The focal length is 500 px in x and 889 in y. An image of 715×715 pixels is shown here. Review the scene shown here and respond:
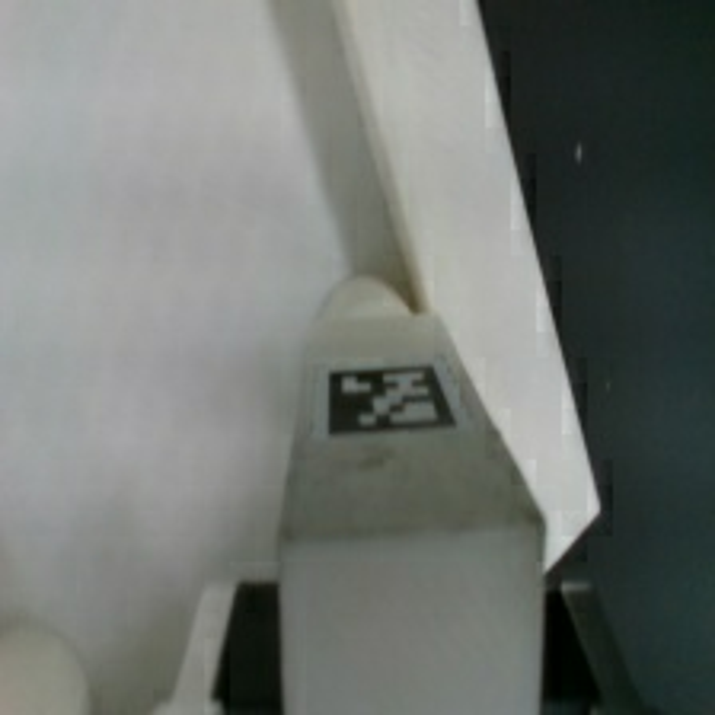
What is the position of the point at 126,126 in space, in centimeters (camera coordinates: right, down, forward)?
(-6.2, -3.3, 13.2)

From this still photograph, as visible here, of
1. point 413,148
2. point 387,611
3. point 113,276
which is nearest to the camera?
point 387,611

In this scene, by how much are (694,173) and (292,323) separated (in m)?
0.127

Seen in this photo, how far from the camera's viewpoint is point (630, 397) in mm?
163

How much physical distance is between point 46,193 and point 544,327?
12.9cm

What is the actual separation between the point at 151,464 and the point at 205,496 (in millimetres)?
16

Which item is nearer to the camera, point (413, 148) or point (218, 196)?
point (413, 148)

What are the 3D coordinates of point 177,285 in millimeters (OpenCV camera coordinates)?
(-51, -10, 139)

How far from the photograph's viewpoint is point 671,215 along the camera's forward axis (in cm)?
15.8

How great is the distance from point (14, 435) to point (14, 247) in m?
0.029

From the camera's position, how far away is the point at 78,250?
0.134 metres

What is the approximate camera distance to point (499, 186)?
0.393ft

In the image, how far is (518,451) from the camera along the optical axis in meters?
0.129

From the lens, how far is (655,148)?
0.506 feet

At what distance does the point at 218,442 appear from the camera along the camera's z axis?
14.5cm

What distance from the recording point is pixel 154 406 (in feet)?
0.465

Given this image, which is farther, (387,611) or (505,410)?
(505,410)
